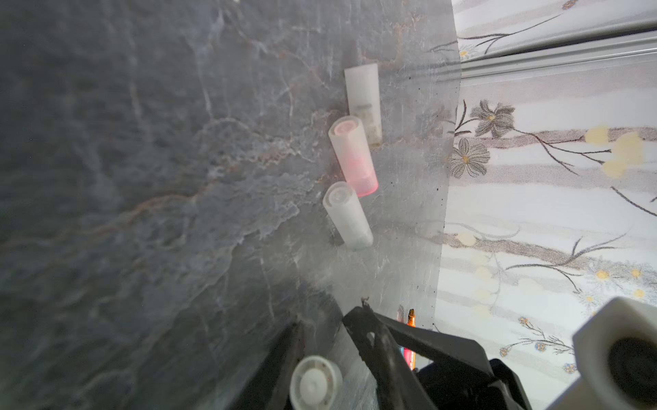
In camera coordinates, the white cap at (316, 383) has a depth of 0.079 m.
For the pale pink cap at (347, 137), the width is 0.015 m.
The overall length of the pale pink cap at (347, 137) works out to 0.037 m.
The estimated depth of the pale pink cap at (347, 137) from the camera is 0.098 m.
